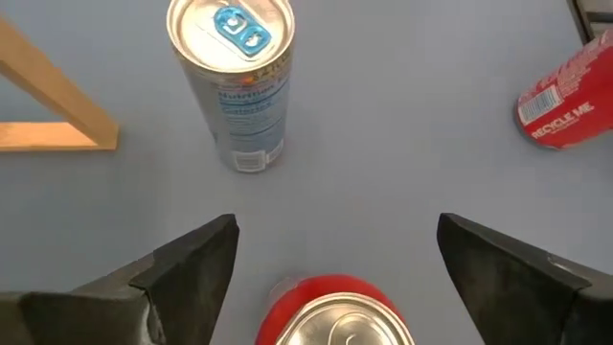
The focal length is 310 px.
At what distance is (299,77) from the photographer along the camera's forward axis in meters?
0.294

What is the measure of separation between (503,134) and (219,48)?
286 millimetres

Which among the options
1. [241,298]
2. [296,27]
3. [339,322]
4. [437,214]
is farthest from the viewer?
[296,27]

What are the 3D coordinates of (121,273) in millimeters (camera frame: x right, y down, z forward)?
(-40, 21, 65)

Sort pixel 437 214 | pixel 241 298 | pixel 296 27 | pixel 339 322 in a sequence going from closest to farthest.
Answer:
1. pixel 339 322
2. pixel 241 298
3. pixel 437 214
4. pixel 296 27

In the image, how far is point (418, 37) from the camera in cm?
32.4

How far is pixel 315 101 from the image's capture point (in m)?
0.288

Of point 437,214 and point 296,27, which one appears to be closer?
point 437,214

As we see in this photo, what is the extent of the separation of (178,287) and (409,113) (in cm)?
27.3

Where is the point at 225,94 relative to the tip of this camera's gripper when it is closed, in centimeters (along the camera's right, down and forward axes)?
(-4.8, -5.6, 3.1)

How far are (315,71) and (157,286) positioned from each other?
0.269 metres

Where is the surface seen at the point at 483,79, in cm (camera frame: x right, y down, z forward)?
(18.0, -10.0, 31.8)

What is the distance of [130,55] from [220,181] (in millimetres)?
148

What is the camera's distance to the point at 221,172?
0.834 ft

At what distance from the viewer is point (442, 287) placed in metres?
0.245

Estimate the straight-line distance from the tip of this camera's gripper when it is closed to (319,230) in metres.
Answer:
0.141

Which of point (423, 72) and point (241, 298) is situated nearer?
point (241, 298)

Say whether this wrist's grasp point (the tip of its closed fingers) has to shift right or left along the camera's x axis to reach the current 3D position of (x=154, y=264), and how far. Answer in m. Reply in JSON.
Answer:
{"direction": "left", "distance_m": 0.045}

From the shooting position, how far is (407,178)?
0.274m

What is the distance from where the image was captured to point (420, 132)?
0.954ft

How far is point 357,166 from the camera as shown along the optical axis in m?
0.272

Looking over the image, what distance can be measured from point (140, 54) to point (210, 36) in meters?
0.195

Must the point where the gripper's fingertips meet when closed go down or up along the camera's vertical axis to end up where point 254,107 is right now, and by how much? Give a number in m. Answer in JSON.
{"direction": "up", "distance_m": 0.053}

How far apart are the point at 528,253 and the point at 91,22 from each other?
0.369 meters

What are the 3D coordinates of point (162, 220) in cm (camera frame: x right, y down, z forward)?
(-11.2, 3.4, 23.5)

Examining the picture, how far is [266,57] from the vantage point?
0.132 metres

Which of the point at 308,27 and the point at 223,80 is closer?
the point at 223,80
